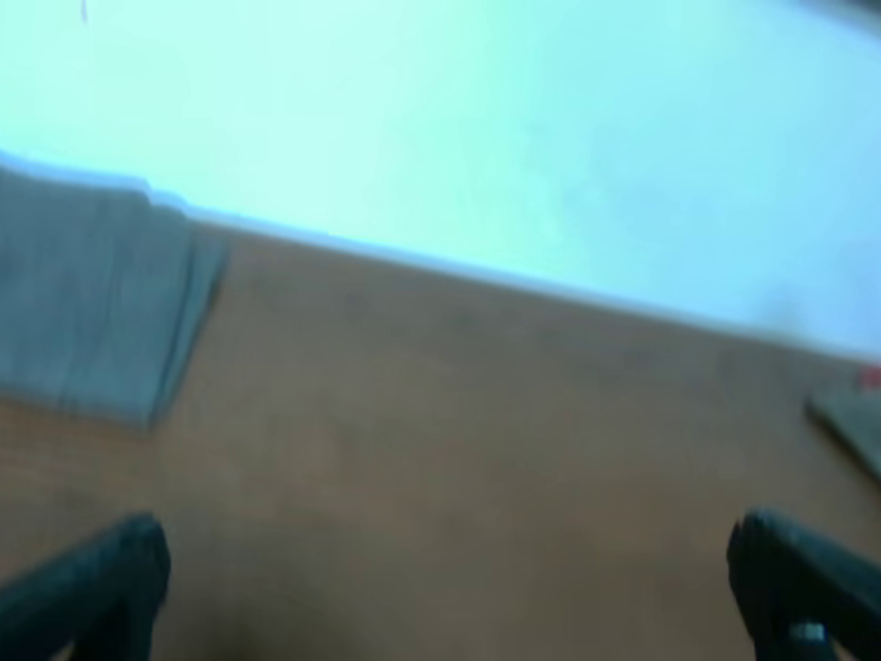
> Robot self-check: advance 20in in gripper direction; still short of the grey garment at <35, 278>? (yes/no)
No.
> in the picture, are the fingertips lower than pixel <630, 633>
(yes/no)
No.
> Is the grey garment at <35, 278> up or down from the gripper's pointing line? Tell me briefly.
Go down.
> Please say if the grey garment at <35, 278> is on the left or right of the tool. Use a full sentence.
To line up with the grey garment at <35, 278>, the gripper must shift left.
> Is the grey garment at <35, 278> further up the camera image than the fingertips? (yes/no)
Yes.
